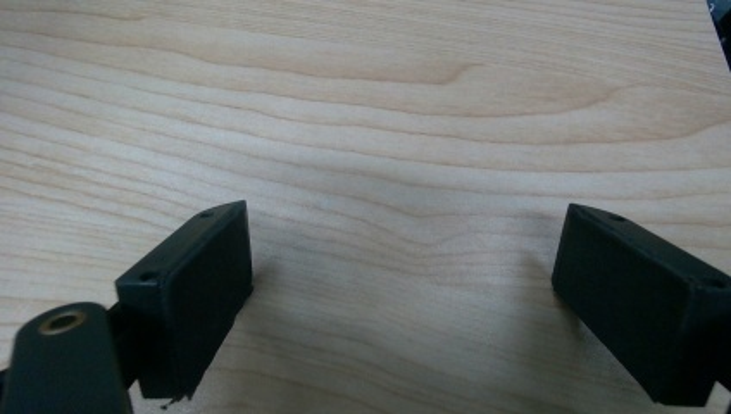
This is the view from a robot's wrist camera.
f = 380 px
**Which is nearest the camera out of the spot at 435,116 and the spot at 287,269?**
Pretty sure it's the spot at 287,269.

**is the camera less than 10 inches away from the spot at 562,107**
yes

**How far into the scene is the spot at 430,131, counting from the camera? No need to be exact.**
Roughly 5 inches.

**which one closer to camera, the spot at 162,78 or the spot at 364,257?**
The spot at 364,257 is closer.

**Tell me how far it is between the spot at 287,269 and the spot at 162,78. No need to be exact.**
It comes to 4 inches.

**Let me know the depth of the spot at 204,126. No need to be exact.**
The spot at 204,126 sits about 5 inches away.

